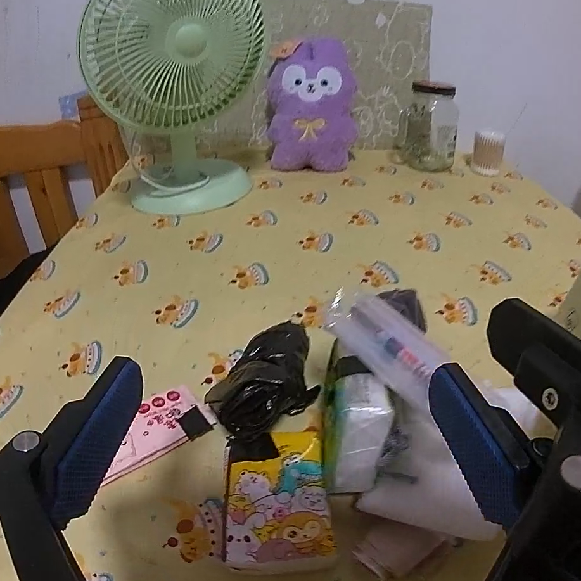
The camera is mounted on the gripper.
Query: If you measured from the camera, would the green desk fan or the purple plush be closer?
[a] the green desk fan
[b] the purple plush
Result: a
Query: Can you estimate how wide the purple plush actually is?
[a] 13.2 centimeters
[b] 6.9 centimeters
Result: a
Query: As seen in the photo, which lies farther from the camera: the small cotton-swab tub or the pink card?
[a] the pink card
[b] the small cotton-swab tub
Result: b
Query: Work out whether the green-and-white tissue pack located at [358, 420] or the black bag roll is the more distant one.
[a] the black bag roll
[b] the green-and-white tissue pack
Result: a
Query: Estimate depth: the yellow cartoon tissue pack located at [279, 502].
[a] 15.4 centimeters
[b] 9.6 centimeters
Result: a
